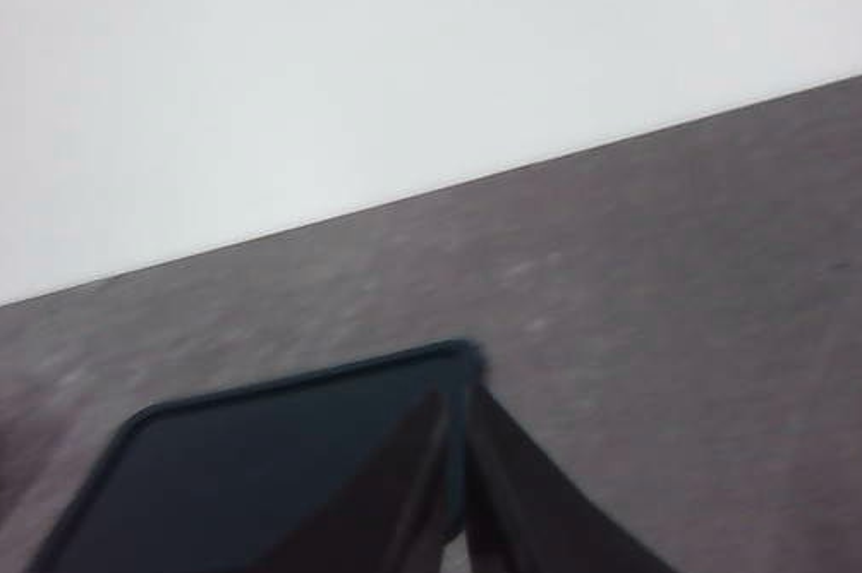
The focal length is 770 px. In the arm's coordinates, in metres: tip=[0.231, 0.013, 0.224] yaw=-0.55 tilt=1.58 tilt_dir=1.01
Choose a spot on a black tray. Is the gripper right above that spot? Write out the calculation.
Black tray: at (230, 477)
Going straight down, the gripper lands: below the picture
Gap right in the picture ≈ -0.205 m
Gap up in the picture ≈ 0.278 m
Picture right, in the arm's axes = (cos(yaw), sin(yaw)) = (cos(-0.55), sin(-0.55)) = (0.853, -0.523)
Picture up, in the arm's axes = (-sin(yaw), cos(yaw)) = (0.523, 0.853)
Move = gap right * picture right + gap up * picture up = -0.205 * (0.853, -0.523) + 0.278 * (0.523, 0.853) = (-0.029, 0.344) m
Target = tip + move = (0.231, 0.013) + (-0.029, 0.344) = (0.202, 0.357) m
Length of the move = sqrt((-0.029)^2 + 0.344^2) = 0.345 m
Lined up (within 0.02 m)? 0.345 >= 0.02, so no
